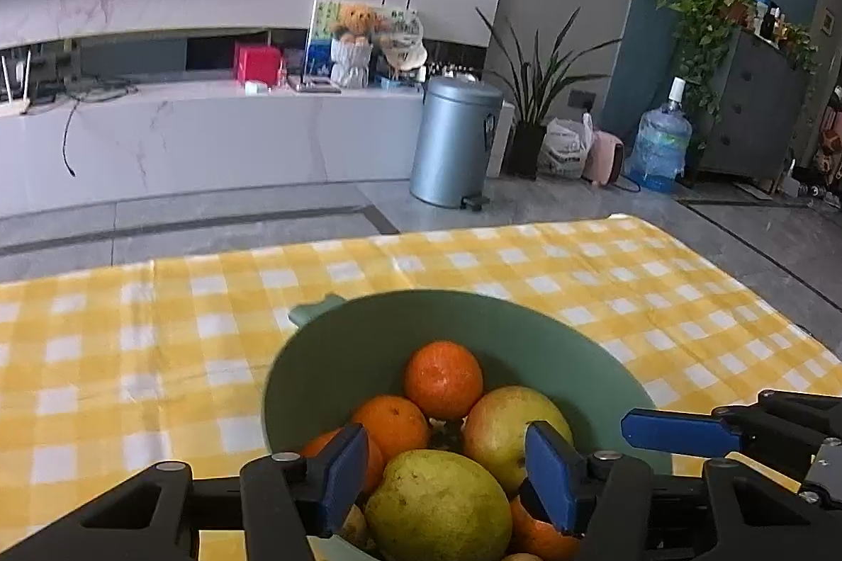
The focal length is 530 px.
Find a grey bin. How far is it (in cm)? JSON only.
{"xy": [461, 111], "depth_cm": 154.1}
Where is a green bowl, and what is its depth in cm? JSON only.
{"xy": [346, 354], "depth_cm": 28.8}
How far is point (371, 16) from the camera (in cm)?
163.1
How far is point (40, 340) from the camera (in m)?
0.31
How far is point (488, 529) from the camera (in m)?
0.22
